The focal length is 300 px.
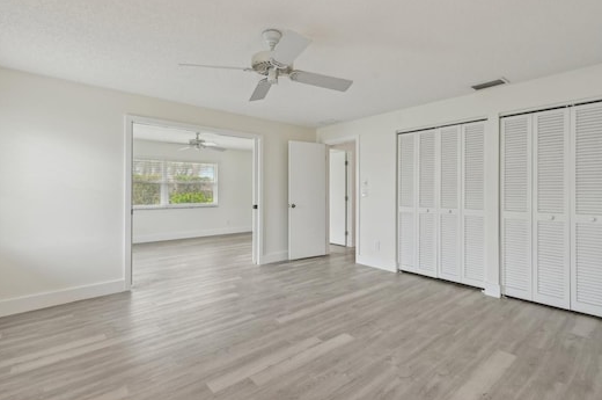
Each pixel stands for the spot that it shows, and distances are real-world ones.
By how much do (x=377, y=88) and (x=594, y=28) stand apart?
1824mm

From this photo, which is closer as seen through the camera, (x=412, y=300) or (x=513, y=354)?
(x=513, y=354)

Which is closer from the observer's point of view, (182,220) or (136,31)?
(136,31)

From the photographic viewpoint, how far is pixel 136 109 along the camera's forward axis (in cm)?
375

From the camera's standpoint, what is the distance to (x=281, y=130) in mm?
5252

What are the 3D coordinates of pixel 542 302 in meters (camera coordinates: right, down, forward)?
(2.55, 1.07, 3.17)

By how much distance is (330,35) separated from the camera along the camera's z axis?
229 centimetres

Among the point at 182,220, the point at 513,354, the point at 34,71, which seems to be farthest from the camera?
the point at 182,220

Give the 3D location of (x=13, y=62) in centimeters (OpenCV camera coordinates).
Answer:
(-263, -126, 283)

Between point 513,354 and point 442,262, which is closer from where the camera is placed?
point 513,354

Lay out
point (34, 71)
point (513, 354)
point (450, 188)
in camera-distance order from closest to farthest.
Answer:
point (513, 354) < point (34, 71) < point (450, 188)

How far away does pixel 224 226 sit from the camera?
27.4 feet

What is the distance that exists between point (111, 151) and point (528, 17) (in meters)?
4.12

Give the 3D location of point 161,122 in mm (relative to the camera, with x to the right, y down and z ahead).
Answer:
(-1777, -993, 3920)

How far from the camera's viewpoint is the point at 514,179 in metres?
3.34

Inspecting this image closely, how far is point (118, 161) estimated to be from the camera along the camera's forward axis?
364cm

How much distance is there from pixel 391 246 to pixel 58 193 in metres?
4.21

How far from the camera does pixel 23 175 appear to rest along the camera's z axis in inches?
122

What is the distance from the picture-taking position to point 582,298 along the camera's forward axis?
2.92 m

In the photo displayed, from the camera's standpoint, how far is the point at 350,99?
3.89 metres

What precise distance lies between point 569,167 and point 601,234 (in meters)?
0.69

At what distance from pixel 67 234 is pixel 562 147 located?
5.25 m

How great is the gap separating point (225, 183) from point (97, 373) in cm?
658
